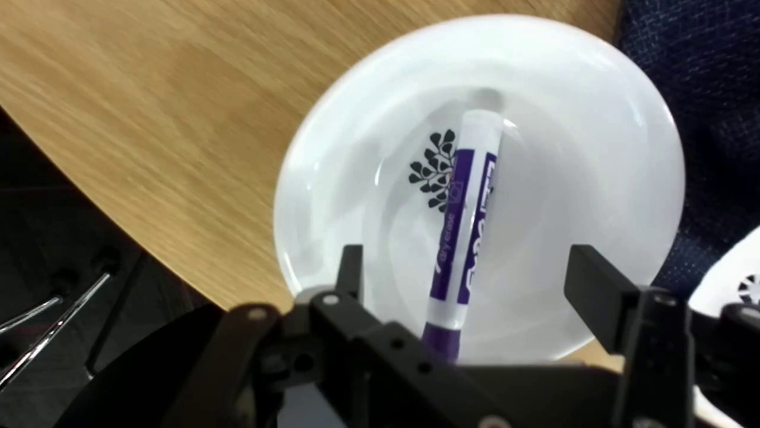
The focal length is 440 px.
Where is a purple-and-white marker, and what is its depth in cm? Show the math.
Pixel: (462, 234)
Opposite edges: (442, 231), (481, 238)
Size in the image = sqrt((481 - 442)^2 + (238 - 231)^2) = 40 px
Real size: about 1.5 cm
Depth = focal length * real size / size in the image = 440 * 1.5 / 40 = 16.5 cm
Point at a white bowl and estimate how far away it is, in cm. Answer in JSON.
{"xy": [629, 155], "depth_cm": 16.6}
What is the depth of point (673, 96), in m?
0.19
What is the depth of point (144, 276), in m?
1.10
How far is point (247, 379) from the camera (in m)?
0.09
